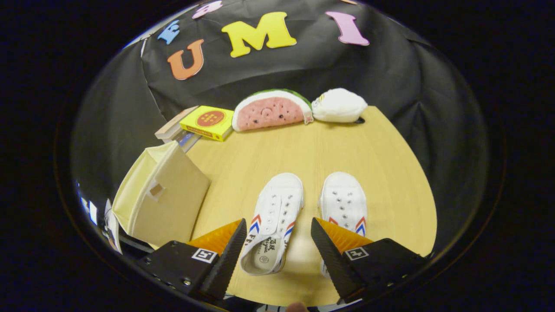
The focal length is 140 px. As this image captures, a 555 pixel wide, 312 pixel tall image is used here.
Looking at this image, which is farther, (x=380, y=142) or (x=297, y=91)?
(x=297, y=91)

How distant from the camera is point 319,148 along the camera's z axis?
1.242ft

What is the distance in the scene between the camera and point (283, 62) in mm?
528

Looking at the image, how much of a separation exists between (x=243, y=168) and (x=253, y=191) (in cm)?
9.7

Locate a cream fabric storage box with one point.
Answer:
(163,197)

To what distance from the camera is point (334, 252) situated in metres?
0.072

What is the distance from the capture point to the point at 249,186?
0.324 metres

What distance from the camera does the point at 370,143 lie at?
13.84 inches

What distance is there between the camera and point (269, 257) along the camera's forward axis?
0.151 metres

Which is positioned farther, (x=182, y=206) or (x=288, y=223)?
(x=182, y=206)

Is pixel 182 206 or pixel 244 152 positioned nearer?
pixel 182 206

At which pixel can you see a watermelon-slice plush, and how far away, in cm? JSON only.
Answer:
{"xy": [271, 110], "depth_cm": 44.6}

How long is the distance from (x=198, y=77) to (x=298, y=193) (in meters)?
0.915

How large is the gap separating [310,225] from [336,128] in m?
0.358

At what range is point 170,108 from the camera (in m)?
0.747

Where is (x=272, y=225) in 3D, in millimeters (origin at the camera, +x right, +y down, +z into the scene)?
(-15, 120, 196)

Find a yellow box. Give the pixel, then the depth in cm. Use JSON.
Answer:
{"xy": [208, 122], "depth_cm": 51.5}

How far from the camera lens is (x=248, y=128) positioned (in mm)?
505

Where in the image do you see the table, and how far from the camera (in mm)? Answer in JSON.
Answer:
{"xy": [347, 147], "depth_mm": 359}

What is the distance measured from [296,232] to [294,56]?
77.7cm

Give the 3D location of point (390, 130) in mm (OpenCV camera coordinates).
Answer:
(393, -119, 381)

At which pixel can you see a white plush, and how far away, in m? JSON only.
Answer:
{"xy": [338, 105], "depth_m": 0.388}
